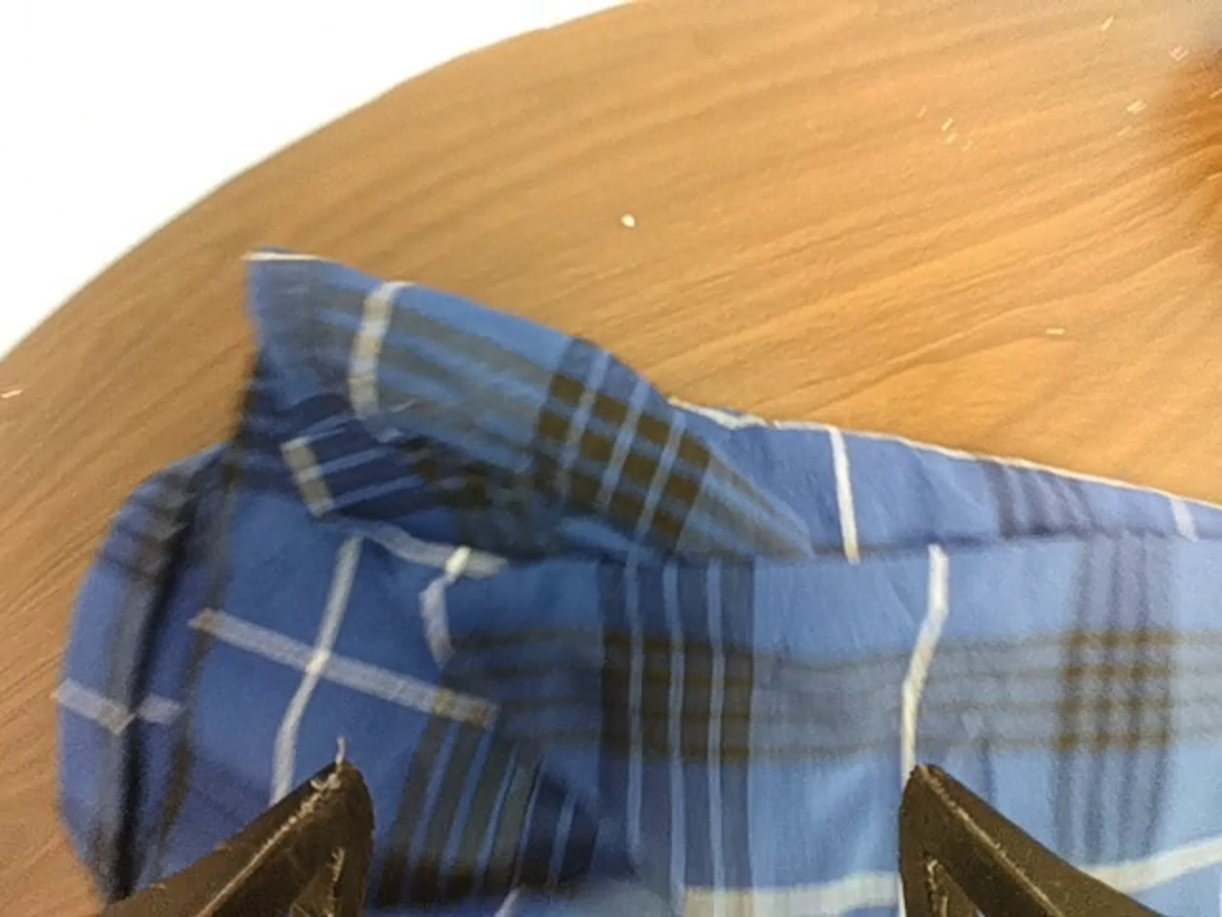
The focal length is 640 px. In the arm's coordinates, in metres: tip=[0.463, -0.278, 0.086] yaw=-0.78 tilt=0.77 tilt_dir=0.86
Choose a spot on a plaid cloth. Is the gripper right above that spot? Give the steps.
Plaid cloth: at (634, 644)
Where the gripper would land: (648, 775)
Gap right in the image ≈ -0.003 m
Gap up in the image ≈ 0.032 m
Image right, in the arm's axes = (cos(yaw), sin(yaw)) = (cos(-0.78), sin(-0.78)) = (0.711, -0.703)
Image up, in the arm's axes = (-sin(yaw), cos(yaw)) = (0.703, 0.711)
Move = gap right × image right + gap up × image up = -0.003 × (0.711, -0.703) + 0.032 × (0.703, 0.711) = (0.020, 0.025) m
Target = tip + move = (0.463, -0.278) + (0.020, 0.025) = (0.483, -0.253) m
Length of the move = √(0.020² + 0.025²) = 0.032 m
Lined up (within 0.02 m)? 0.032 ≥ 0.02, so no
